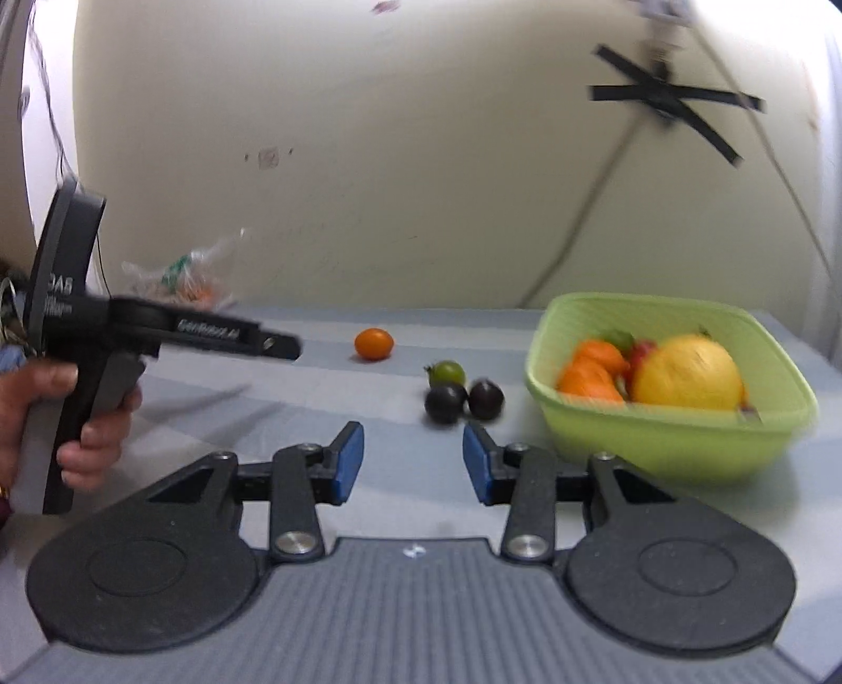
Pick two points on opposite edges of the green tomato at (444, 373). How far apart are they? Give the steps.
True size ≈ 2.6 cm
Edge pixels: (428, 373), (465, 374)
Size in pixels = √((465 - 428)² + (374 - 373)²) = 37 px
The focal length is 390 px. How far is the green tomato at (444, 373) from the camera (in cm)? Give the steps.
Depth = focal length · true size / size in pixels = 390 · 2.6 / 37 = 27.4 cm
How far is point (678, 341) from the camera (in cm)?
18.2
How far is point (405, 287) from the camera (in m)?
0.481
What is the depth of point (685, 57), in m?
0.264
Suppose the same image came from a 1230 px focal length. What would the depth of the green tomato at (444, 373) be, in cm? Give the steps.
Depth = focal length · true size / size in pixels = 1230 · 2.6 / 37 = 86.4 cm
